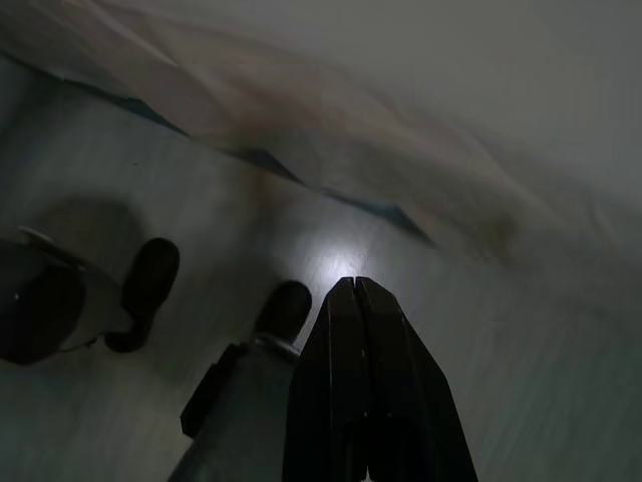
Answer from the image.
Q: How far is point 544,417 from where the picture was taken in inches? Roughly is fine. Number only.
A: 27
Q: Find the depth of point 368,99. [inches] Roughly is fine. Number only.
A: 9
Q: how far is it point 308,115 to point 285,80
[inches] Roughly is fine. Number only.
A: 1
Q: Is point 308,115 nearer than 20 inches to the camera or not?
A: Yes.
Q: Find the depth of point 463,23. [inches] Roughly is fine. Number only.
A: 8
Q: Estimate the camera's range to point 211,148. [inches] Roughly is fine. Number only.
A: 25
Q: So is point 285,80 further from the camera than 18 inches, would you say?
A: No.
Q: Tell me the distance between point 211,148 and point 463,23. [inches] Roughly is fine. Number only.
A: 19
